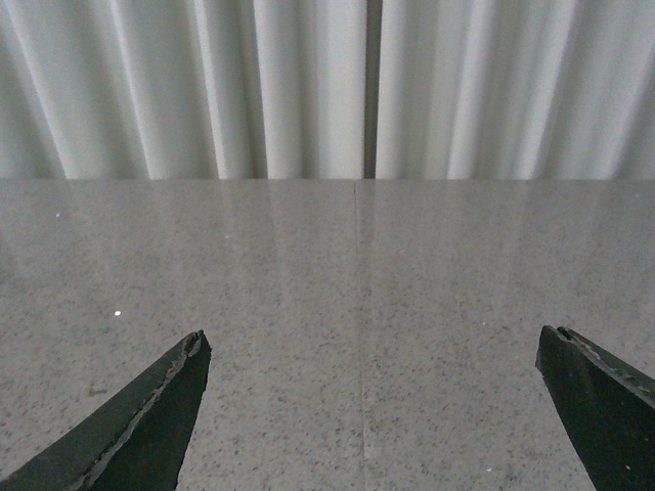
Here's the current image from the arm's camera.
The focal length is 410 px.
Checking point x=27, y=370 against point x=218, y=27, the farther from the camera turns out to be point x=218, y=27.
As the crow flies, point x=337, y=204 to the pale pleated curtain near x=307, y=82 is 8.1 inches.
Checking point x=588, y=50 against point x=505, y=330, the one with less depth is point x=505, y=330.
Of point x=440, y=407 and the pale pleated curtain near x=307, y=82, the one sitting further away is the pale pleated curtain near x=307, y=82.
